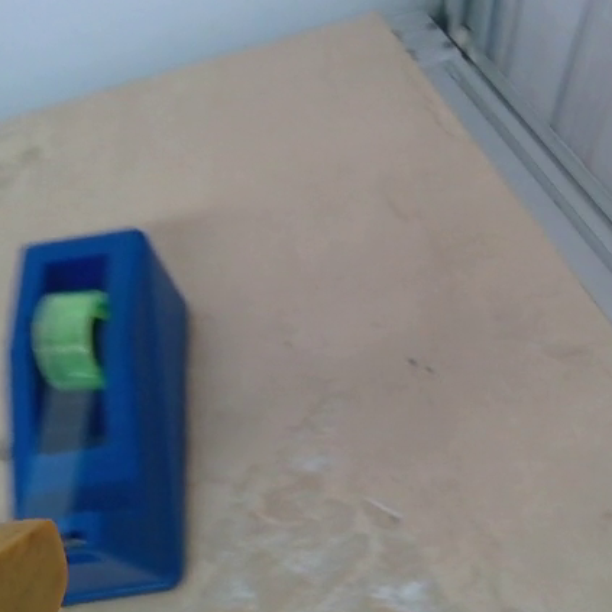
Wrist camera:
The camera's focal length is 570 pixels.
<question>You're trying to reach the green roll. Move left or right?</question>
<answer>Left.</answer>
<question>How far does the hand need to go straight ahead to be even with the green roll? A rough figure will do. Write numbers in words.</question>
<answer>Thirteen centimetres.</answer>
